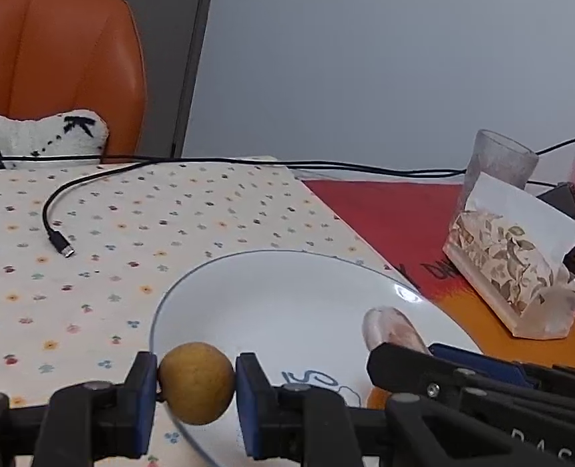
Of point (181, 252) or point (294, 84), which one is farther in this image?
point (294, 84)

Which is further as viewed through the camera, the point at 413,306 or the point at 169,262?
the point at 169,262

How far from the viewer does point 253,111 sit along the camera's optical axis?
1496 millimetres

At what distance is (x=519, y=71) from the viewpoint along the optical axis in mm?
810

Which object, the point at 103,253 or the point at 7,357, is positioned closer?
the point at 7,357

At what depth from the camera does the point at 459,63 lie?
0.915 metres

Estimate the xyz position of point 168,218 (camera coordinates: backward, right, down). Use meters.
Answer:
(-0.423, -0.103, -0.013)

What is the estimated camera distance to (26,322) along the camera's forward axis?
0.262 meters

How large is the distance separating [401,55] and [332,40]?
9.30 inches

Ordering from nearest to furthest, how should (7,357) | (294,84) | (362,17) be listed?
1. (7,357)
2. (362,17)
3. (294,84)

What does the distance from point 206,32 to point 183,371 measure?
5.741 feet

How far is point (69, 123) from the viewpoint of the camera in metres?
0.671

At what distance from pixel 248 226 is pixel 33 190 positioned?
0.647ft

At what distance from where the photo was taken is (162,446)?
223mm

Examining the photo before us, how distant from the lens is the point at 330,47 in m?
1.208

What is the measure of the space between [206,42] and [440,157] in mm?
1072

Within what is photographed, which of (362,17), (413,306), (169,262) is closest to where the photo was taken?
(413,306)

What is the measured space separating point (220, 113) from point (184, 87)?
24.3cm

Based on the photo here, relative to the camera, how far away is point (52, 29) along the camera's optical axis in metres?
0.705

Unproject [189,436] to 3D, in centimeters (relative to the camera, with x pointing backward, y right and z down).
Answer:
(-18.8, -3.8, 8.3)

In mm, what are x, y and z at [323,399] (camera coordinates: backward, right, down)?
(-100, 8, 34)

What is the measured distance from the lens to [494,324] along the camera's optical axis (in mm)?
420

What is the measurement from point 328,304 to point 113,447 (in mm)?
252
